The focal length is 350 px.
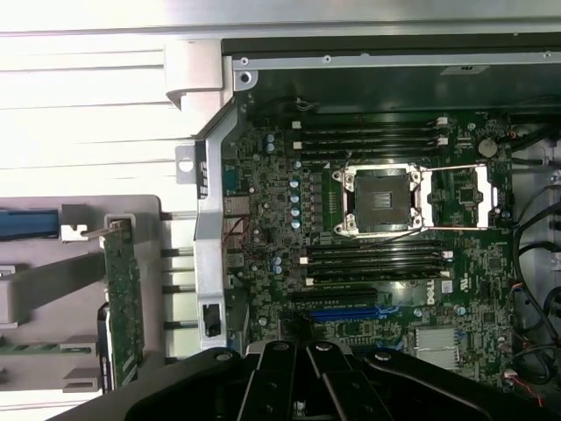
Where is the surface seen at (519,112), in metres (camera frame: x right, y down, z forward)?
(0.255, -0.108, 0.364)

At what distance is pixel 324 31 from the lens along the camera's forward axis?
365mm

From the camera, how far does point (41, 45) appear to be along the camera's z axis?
363 millimetres

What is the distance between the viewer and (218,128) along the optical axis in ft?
0.72

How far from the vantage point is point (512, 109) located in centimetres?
35.6

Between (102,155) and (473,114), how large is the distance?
397 mm

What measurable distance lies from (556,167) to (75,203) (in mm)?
523

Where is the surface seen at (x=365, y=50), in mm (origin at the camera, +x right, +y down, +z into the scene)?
(52, -99, 208)

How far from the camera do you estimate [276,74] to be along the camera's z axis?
21.7 centimetres

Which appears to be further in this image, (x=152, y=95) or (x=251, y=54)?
(x=152, y=95)

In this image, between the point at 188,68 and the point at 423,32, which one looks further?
the point at 423,32

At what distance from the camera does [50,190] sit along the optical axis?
36.8 cm

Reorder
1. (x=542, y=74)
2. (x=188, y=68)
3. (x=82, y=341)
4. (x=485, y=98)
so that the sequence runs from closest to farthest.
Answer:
(x=188, y=68)
(x=542, y=74)
(x=485, y=98)
(x=82, y=341)

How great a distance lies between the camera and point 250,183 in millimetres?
354

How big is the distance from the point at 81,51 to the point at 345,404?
1.395ft

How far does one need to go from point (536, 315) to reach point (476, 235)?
113mm

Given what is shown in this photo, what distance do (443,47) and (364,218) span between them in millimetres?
184

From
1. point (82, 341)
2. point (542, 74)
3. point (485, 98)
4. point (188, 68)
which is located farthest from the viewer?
point (82, 341)

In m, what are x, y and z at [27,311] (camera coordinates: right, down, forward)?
(-0.180, 0.069, 0.243)

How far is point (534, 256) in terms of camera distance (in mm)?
380

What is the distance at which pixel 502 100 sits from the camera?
330mm

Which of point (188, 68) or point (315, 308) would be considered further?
point (315, 308)

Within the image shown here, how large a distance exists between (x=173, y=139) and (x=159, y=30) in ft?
0.38
